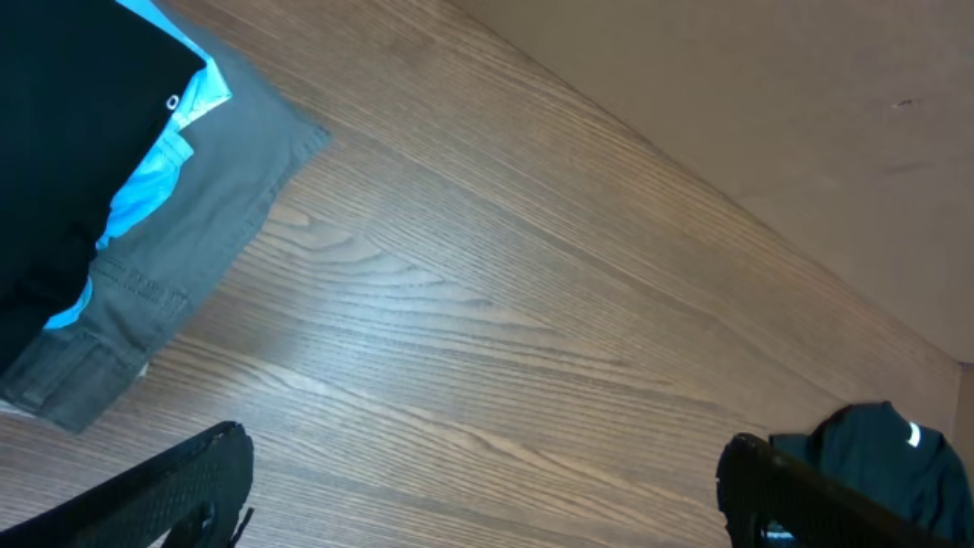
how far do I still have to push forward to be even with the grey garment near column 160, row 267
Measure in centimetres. 21.5 cm
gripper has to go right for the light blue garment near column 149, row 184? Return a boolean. false
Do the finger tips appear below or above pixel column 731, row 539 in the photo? above
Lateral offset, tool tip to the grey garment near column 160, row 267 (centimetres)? 21.2 cm left
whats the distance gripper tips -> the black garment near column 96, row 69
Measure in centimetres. 31.0 cm
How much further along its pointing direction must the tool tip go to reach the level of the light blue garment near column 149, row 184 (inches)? 9.1 in
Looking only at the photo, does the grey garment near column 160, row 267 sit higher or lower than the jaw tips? higher
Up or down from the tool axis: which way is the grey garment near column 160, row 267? down
